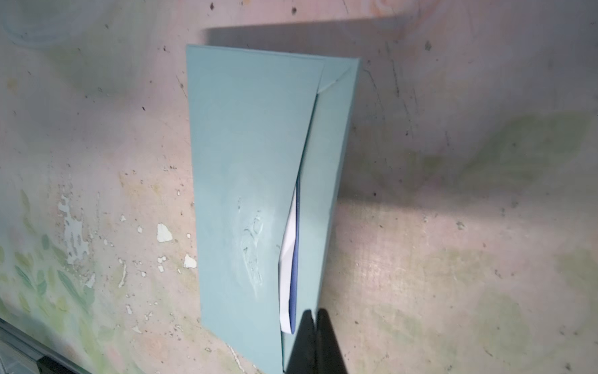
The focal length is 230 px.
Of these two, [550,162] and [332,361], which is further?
[550,162]

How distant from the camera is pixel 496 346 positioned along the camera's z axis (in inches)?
4.84

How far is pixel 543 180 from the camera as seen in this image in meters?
0.100

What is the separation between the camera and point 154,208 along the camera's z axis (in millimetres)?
214

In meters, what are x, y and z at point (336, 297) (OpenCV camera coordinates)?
(0.027, 0.073, 0.158)

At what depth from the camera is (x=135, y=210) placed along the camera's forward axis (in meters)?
0.226

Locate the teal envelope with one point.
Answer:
(243, 176)

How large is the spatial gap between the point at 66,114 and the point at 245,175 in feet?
0.725

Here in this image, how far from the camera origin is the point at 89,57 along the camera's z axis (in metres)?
0.205

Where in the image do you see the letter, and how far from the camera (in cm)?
(289, 232), 12.8 cm

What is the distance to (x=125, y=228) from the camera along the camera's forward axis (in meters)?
0.238

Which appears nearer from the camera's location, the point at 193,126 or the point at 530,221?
the point at 530,221

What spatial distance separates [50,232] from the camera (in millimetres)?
301

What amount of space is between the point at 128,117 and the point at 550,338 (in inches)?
12.60

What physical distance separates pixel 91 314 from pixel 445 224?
422 millimetres

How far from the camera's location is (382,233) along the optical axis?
0.136 m

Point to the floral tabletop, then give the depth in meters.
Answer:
(472, 260), 0.119 meters

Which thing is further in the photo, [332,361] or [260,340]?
[260,340]

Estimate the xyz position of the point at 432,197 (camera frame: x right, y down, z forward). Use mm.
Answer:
(74, 6, 121)

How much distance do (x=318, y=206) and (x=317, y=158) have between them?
2.3 cm
